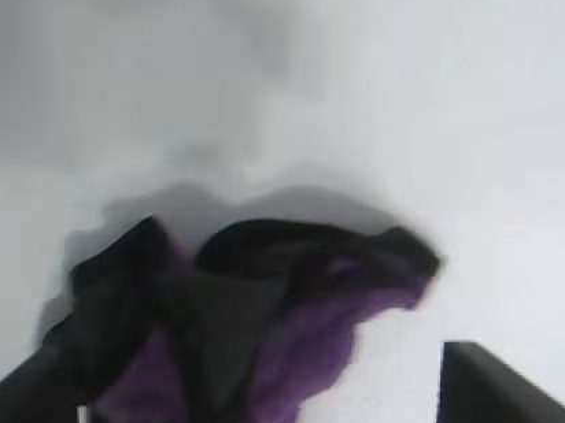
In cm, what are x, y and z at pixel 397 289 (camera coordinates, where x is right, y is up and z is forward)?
(3.5, -2.4, 21.5)

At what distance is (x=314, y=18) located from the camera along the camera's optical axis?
207 mm

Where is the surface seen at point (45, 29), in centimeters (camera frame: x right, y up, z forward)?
(-7.0, 5.4, 20.5)

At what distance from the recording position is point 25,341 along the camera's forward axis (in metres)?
0.232

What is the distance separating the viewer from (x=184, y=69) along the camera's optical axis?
0.687 ft

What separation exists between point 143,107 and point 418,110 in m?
0.082

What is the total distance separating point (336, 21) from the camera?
20.7 centimetres

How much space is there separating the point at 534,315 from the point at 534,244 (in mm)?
23

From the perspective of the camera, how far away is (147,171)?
0.214 metres

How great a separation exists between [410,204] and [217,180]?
0.195 feet

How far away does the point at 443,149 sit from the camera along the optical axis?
0.703 feet

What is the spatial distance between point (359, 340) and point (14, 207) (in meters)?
0.118

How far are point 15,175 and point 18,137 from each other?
0.012m

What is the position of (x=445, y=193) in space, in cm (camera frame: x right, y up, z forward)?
(4.9, 0.5, 21.6)

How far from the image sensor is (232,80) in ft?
0.691

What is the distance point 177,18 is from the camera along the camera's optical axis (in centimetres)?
20.7

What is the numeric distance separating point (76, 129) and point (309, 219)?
0.250ft

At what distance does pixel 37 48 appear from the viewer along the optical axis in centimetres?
20.6
